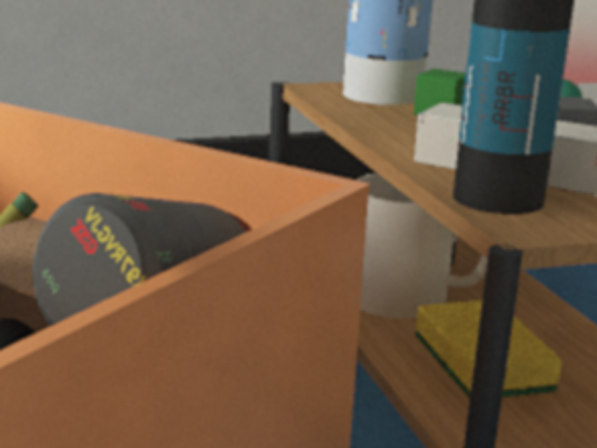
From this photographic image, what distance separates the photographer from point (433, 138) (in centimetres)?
73.1

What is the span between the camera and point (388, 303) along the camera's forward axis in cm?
87.1

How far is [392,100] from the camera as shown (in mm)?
916

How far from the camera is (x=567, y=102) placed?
0.769 metres

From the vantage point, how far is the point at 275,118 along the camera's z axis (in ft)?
3.241

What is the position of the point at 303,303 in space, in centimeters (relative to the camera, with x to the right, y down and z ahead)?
(0.3, 4.2, 51.9)

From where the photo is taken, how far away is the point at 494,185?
63.4 cm

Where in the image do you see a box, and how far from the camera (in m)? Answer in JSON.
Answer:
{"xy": [579, 159], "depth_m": 0.683}

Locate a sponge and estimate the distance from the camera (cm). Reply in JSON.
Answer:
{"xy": [457, 343], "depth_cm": 76.9}

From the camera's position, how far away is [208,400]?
45.9cm

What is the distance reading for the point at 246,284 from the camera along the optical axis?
0.466m
